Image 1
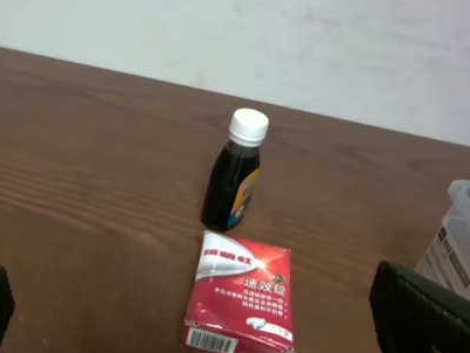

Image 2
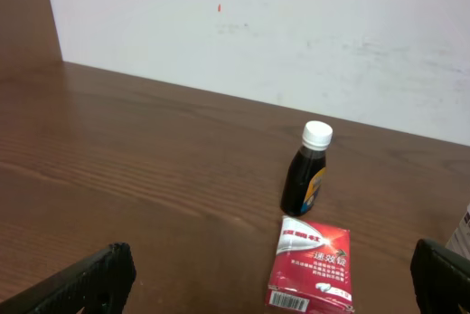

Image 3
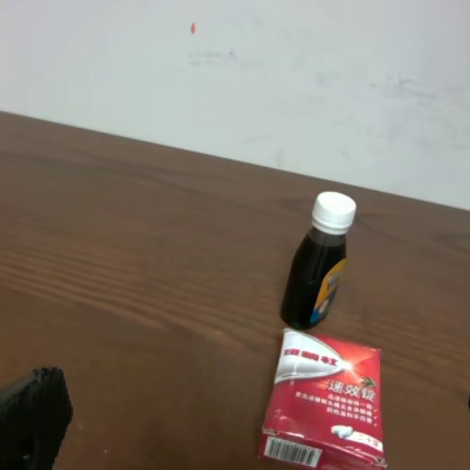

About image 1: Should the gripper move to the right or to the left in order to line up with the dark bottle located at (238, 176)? right
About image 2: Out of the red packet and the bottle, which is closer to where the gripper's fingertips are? red packet
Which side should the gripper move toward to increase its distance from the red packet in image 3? left
